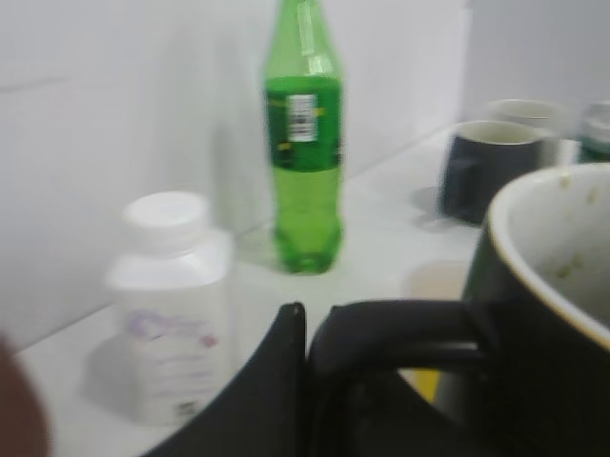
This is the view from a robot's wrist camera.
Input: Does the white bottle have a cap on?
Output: Yes, a white cap.
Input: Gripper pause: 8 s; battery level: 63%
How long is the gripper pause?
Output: The gripper pause is 8 s.
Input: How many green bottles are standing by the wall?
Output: Just one.
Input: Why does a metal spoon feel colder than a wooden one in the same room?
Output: Metal conducts heat away from your hand faster than wood does.
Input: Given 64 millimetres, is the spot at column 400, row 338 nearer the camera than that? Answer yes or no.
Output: no
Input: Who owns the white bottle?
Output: The photo can't tell me who owns it.
